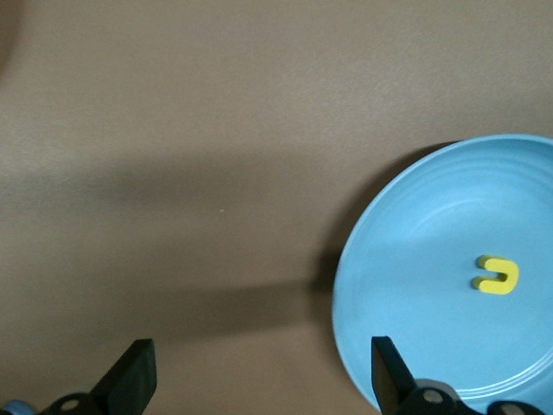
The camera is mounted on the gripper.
The distance from the camera to the sky blue plate at [427, 255] is 9 in.
From the viewpoint of this photo, the small yellow letter at [500, 278] is 9 in away.
The distance from the camera to the spot at pixel [491, 261] is 9 in.
The camera is separated from the spot at pixel [358, 366] by 9 in.
